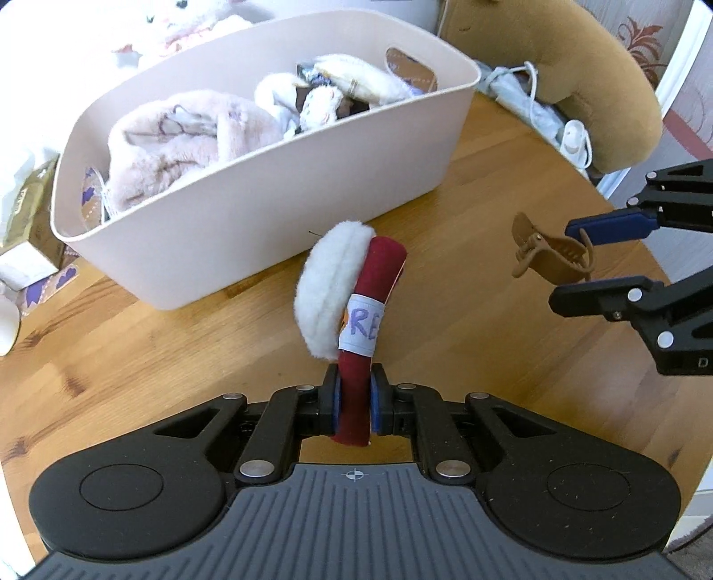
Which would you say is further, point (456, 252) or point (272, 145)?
point (456, 252)

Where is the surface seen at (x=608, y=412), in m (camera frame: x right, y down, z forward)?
(0.206, 0.095, 0.207)

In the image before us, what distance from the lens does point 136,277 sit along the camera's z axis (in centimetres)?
16.6

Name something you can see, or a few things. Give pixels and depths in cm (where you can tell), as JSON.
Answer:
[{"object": "bin", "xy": [313, 200]}, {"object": "tissue box", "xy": [27, 213]}, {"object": "brown plush toy", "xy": [579, 76]}, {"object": "clip", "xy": [548, 257]}, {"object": "plug", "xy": [574, 137], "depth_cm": 39.2}, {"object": "wooden table", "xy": [133, 338], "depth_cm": 21.3}]

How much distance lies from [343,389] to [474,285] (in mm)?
160

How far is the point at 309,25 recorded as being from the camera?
0.832ft

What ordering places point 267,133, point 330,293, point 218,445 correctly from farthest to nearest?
point 267,133 > point 330,293 > point 218,445

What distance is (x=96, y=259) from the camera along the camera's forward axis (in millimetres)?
135

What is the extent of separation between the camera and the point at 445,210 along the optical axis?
0.922ft

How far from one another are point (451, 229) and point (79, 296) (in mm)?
341

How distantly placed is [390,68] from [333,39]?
71 mm

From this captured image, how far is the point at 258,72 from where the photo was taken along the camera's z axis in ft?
0.888

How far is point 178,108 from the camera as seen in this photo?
6.20 inches

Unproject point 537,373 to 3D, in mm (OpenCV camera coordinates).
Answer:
(133, 56, 221)

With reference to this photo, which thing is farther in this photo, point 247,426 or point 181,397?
point 181,397

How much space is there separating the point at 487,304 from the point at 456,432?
181mm

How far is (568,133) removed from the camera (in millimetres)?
390

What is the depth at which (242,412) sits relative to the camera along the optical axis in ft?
0.304
